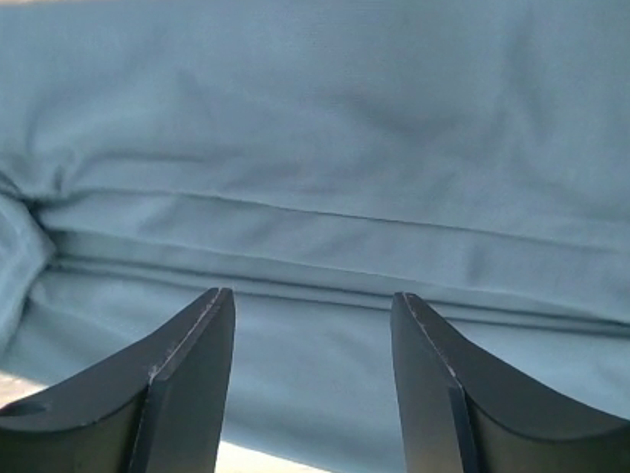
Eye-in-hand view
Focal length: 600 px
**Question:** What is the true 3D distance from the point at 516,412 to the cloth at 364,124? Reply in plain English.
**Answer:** The actual distance between the point at 516,412 and the cloth at 364,124 is close to 198 mm.

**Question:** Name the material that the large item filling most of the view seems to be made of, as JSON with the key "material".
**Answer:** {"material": "fabric"}

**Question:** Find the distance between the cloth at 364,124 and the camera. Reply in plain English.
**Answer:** The camera sees the cloth at 364,124 at a depth of 259 mm.

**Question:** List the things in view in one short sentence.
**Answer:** A folded blue-grey cloth, two dark gripper fingers and bits of a pale surface are in view.

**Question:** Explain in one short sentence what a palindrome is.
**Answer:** A palindrome is a word or phrase that reads the same backwards as forwards.

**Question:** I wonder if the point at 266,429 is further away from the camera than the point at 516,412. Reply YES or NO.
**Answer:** YES

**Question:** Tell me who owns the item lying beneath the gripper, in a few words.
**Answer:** Can't tell from the photo.

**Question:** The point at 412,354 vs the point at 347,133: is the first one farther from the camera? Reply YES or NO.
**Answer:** NO

